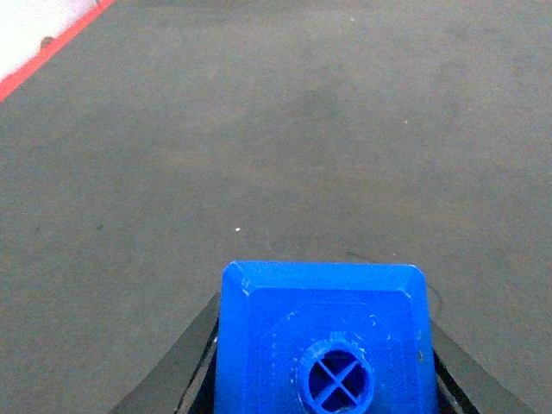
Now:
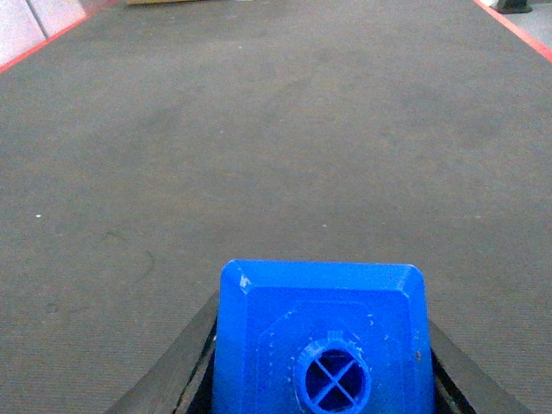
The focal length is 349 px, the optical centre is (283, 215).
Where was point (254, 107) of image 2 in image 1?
[420, 92]
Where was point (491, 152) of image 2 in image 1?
out of view
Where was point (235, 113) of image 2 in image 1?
[403, 99]
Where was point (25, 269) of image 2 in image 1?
hidden
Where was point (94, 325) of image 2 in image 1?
hidden
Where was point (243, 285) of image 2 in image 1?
moved
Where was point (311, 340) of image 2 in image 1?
moved
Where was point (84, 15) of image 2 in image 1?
out of view
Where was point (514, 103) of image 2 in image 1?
out of view
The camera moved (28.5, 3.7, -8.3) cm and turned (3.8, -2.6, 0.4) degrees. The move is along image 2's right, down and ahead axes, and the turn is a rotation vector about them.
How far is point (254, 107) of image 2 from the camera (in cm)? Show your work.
Match in image 1: (420, 92)
Lens distortion: small
Without the rotation = (420, 92) rotated by (-3.8, 2.6, -0.4) degrees = (435, 114)
Disparity in x = 435 - 254 = 181 px
Pixels from centre = 435 - 283 = 152 px
Depth = (focal length * move right - pixels from centre * move ahead) / disparity = (349 * 28.5 - 152 * (-8.3)) / 181 = (9946.5 - (-1261.6)) / 181 = 11208.1 / 181 = 61.9 cm
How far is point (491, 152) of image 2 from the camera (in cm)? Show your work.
Match in image 1: out of view, so can't triangulate
Estimated depth: about 46.6 cm
